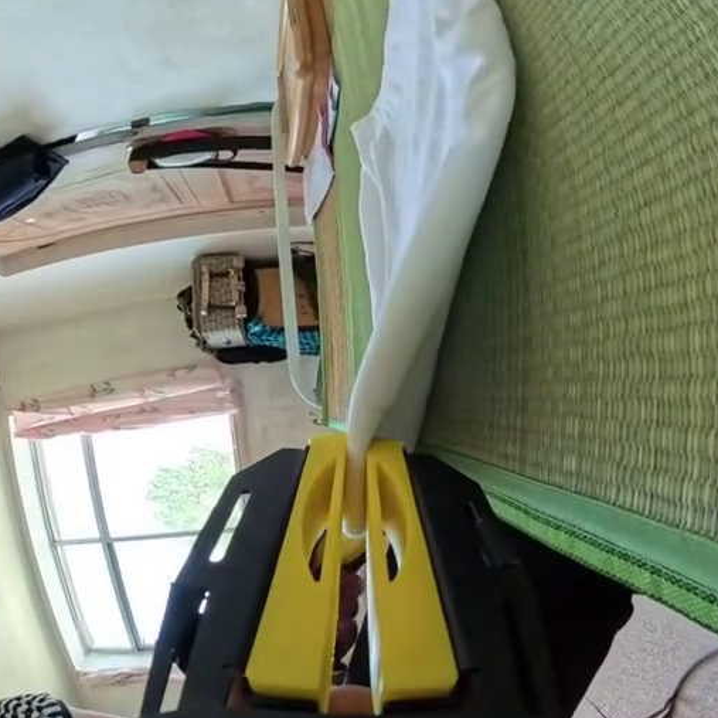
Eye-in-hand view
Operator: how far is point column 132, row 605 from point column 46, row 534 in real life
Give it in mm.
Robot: Approximately 984 mm.
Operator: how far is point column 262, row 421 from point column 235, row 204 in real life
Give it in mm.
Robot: Approximately 1464 mm.
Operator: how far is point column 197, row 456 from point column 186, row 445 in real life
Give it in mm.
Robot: Approximately 119 mm.
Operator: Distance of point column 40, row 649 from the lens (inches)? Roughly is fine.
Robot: 81 in, roughly.
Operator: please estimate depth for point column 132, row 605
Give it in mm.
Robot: 2647 mm from the camera.
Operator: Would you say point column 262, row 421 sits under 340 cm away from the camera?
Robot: Yes.
